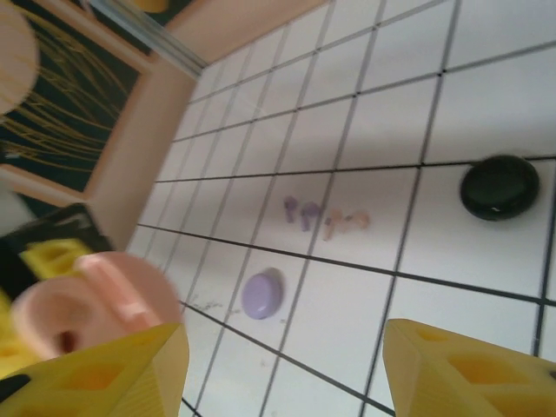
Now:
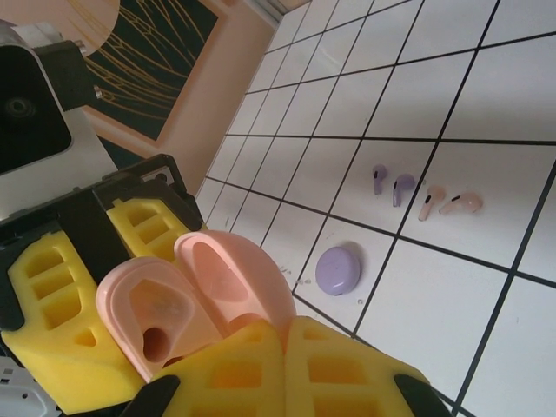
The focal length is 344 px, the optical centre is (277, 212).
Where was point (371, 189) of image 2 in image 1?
[284, 219]
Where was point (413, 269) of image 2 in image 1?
[322, 284]
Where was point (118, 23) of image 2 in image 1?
[36, 81]
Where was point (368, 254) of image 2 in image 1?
[286, 277]
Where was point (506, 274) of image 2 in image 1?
[390, 276]
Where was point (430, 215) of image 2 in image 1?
[332, 235]
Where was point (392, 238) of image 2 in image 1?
[304, 260]
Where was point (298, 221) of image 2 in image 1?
[225, 256]
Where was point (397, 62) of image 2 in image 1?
[298, 108]
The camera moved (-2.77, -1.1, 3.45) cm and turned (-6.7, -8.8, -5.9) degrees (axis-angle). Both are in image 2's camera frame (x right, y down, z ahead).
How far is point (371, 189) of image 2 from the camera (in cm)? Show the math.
Same point in image 1: (284, 219)
Lens distortion: small
Corrected for the turn = (284, 219) rotated by (6.7, 8.8, 5.9) degrees = (339, 182)
Parallax in x = 339 - 371 = -32 px
Pixels from centre = 339 - 277 = 62 px
Depth = (focal length · move right - pixels from centre · move ahead) / parallax = (344 · (-2.77) - 62 · 3.45) / (-32) = (-952.88 - 213.9) / (-32) = -1166.78 / (-32) = 36.5 cm
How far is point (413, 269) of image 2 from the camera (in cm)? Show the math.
Same point in image 1: (322, 284)
Lens distortion: small
Corrected for the turn = (322, 284) rotated by (6.7, 8.8, 5.9) degrees = (370, 251)
Parallax in x = 370 - 413 = -43 px
Pixels from centre = 370 - 277 = 93 px
Depth = (focal length · move right - pixels from centre · move ahead) / parallax = (344 · (-2.77) - 93 · 3.45) / (-43) = (-952.88 - 320.85) / (-43) = -1273.73 / (-43) = 29.6 cm
